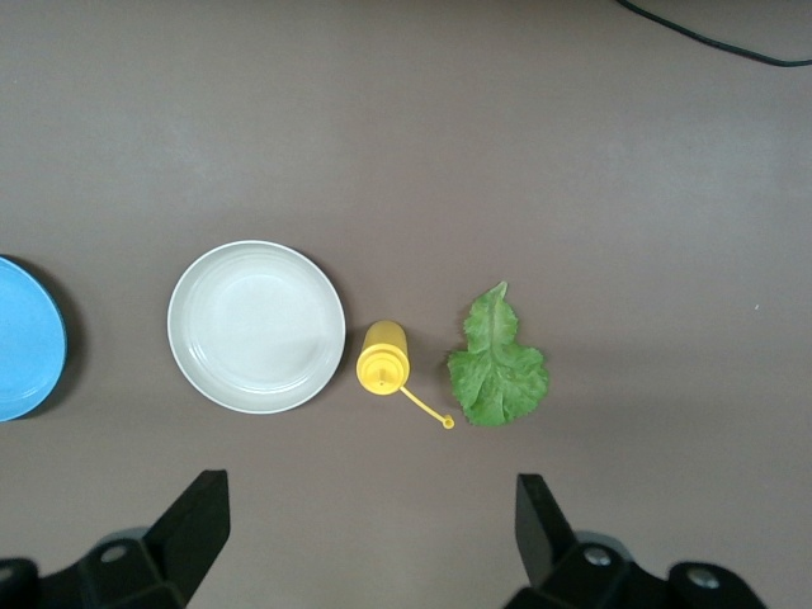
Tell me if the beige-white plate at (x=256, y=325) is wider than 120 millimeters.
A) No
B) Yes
B
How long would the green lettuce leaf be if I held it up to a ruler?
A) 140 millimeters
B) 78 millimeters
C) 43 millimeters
A
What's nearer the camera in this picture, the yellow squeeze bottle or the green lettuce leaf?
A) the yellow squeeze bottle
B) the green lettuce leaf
A
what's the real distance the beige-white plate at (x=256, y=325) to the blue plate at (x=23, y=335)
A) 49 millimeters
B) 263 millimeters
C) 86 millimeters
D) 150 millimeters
B
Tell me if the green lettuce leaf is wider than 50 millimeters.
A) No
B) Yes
B
